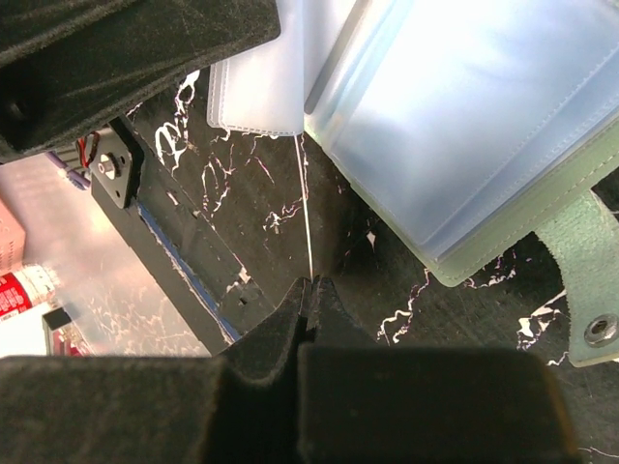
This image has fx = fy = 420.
What depth does the camera see pixel [427, 43] at? I need it in inches.
Estimated at 4.9 inches.
i need the depth for pixel [171, 195]
I need it in inches.
Looks like 11.7 inches.
Of pixel [472, 210] and pixel [297, 239], which has the smaller depth?
Pixel [472, 210] is closer.
